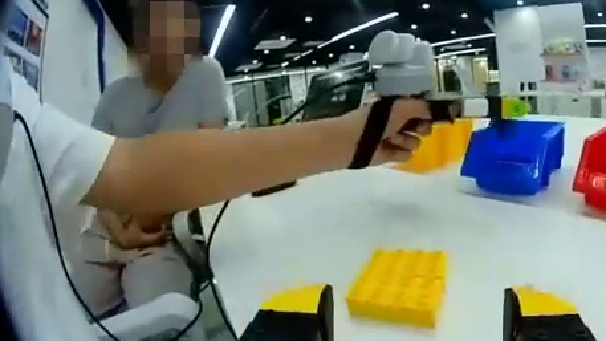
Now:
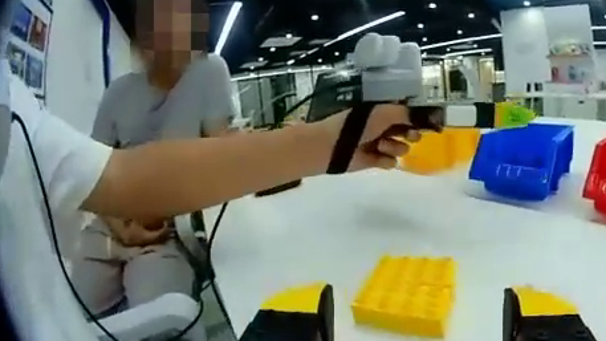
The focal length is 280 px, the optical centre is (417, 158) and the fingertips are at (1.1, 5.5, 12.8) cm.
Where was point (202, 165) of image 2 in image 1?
[203, 160]
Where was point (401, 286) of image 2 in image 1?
[394, 278]
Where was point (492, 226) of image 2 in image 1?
[484, 220]
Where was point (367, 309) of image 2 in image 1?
[361, 301]
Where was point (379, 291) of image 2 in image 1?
[373, 283]
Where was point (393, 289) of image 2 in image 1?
[386, 282]
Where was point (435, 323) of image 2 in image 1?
[427, 313]
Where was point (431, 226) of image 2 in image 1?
[424, 221]
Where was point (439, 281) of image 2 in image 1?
[431, 273]
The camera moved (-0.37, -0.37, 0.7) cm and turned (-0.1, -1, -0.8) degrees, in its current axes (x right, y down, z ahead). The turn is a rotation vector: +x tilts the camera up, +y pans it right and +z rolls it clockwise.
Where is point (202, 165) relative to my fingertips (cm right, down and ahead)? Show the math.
In image 1: (203, 160)
Lens distortion: too large to triangulate
Depth by eye ≈ 22.9 cm
Right of the camera ≈ -22.6 cm
Down from the camera ≈ 0.7 cm
Offset = (right, down, depth) - fingertips = (-22.6, 0.7, 22.9) - (1.1, 5.5, 12.8) = (-23.7, -4.8, 10.1) cm
Between the fingers? no
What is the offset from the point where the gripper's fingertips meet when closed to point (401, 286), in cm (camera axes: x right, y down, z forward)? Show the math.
In image 1: (394, 278)
Lens distortion: small
Corrected for the turn = (394, 278) rotated by (0.1, 1, 0.8) degrees = (397, 277)
Shift in y = 277 - 286 = -9 px, too small to triangulate
Depth by eye ≈ 18.3 cm
Right of the camera ≈ -1.1 cm
Down from the camera ≈ 9.1 cm
Offset = (right, down, depth) - fingertips = (-1.1, 9.1, 18.3) - (1.1, 5.5, 12.8) = (-2.2, 3.6, 5.5) cm
Between the fingers? no
